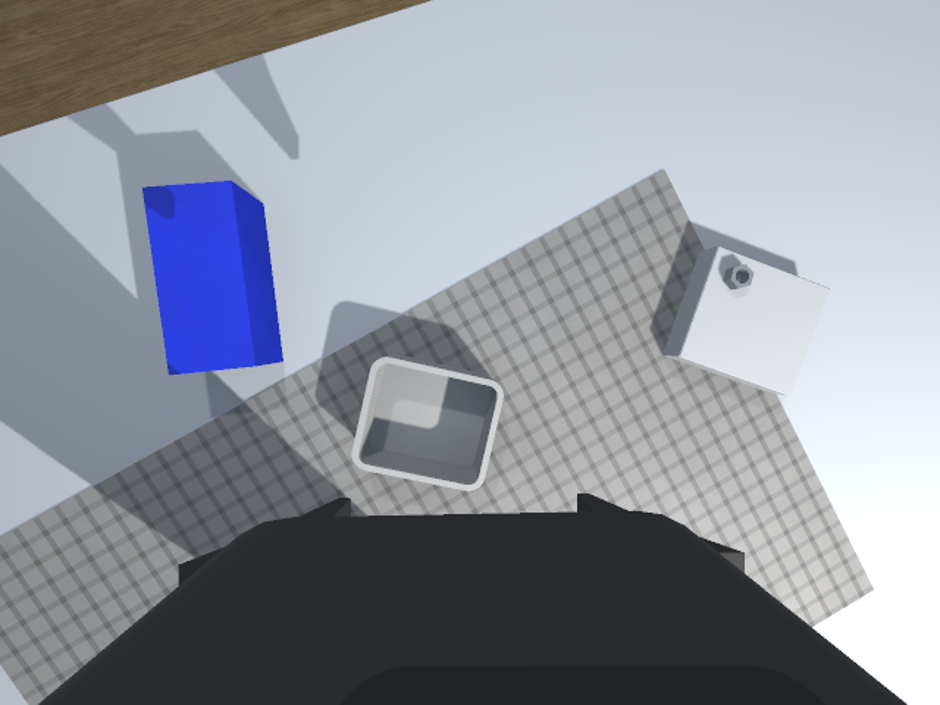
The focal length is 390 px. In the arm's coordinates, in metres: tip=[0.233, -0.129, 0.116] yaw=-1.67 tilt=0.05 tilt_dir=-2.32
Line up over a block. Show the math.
Block: pixel (212, 276)
Spot straight below the gripper: (454, 415)
Offset right in the picture: about -0.157 m
Offset up in the picture: about 0.102 m
Picture right, in the arm's axes = (cos(yaw), sin(yaw)) = (cos(-1.67), sin(-1.67)) = (-0.099, -0.995)
Picture up, in the arm's axes = (-sin(yaw), cos(yaw)) = (0.995, -0.099)
Move = offset right * picture right + offset up * picture up = -0.157 * (-0.099, -0.995) + 0.102 * (0.995, -0.099) = (0.117, 0.146) m
New position = tip + move = (0.233, -0.129) + (0.117, 0.146) = (0.350, 0.017) m
Length of the move = sqrt(0.117^2 + 0.146^2) = 0.187 m
Lined up before the move (within 0.02 m)? 0.187 >= 0.02, so no
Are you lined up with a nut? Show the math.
Nut: pixel (743, 276)
Spot straight below the gripper: (454, 415)
Offset right in the picture: about 0.218 m
Offset up in the picture: about 0.105 m
Picture right, in the arm's axes = (cos(yaw), sin(yaw)) = (cos(-1.67), sin(-1.67)) = (-0.099, -0.995)
Picture up, in the arm's axes = (-sin(yaw), cos(yaw)) = (0.995, -0.099)
Move = offset right * picture right + offset up * picture up = 0.218 * (-0.099, -0.995) + 0.105 * (0.995, -0.099) = (0.083, -0.227) m
New position = tip + move = (0.233, -0.129) + (0.083, -0.227) = (0.316, -0.356) m
Length of the move = sqrt(0.083^2 + (-0.227)^2) = 0.242 m
Lined up (within 0.02 m)? 0.242 >= 0.02, so no
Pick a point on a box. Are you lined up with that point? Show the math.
Box: pixel (746, 322)
Spot straight below the gripper: (454, 415)
Offset right in the picture: about 0.223 m
Offset up in the picture: about 0.070 m
Picture right, in the arm's axes = (cos(yaw), sin(yaw)) = (cos(-1.67), sin(-1.67)) = (-0.099, -0.995)
Picture up, in the arm's axes = (-sin(yaw), cos(yaw)) = (0.995, -0.099)
Move = offset right * picture right + offset up * picture up = 0.223 * (-0.099, -0.995) + 0.070 * (0.995, -0.099) = (0.048, -0.229) m
New position = tip + move = (0.233, -0.129) + (0.048, -0.229) = (0.281, -0.358) m
Length of the move = sqrt(0.048^2 + (-0.229)^2) = 0.234 m
Lined up (within 0.02 m)? 0.234 >= 0.02, so no
